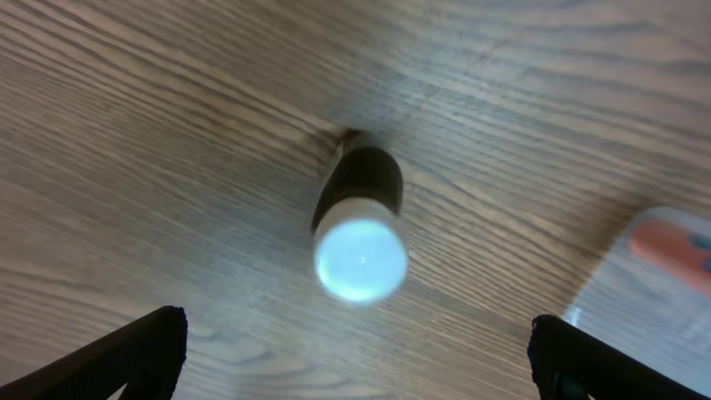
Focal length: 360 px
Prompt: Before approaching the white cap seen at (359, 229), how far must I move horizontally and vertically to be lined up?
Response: Right by 2 millimetres, then up by 18 millimetres.

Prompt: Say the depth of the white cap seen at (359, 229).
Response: 105 millimetres.

